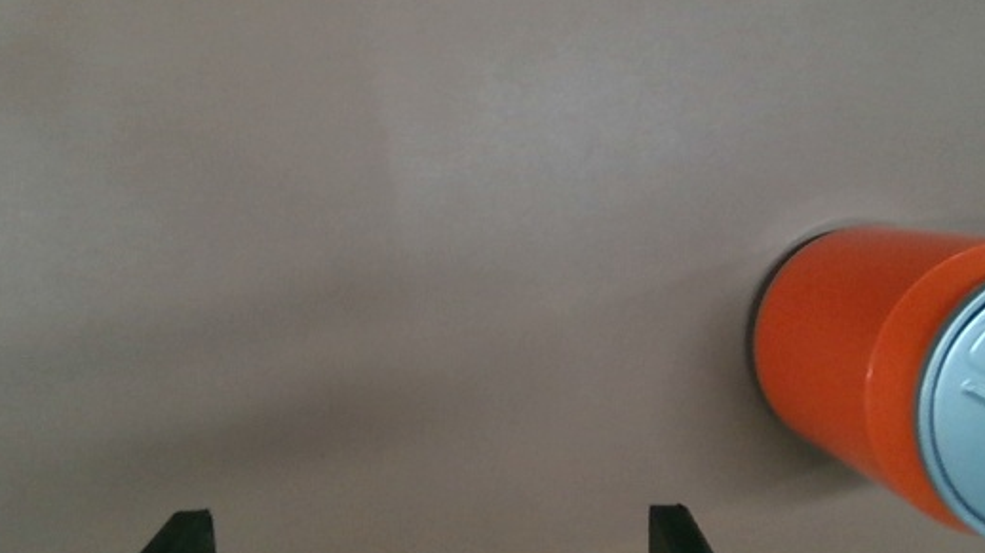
The depth at the orange can is 0.394 metres.
Relative to the gripper, the orange can is on the right.
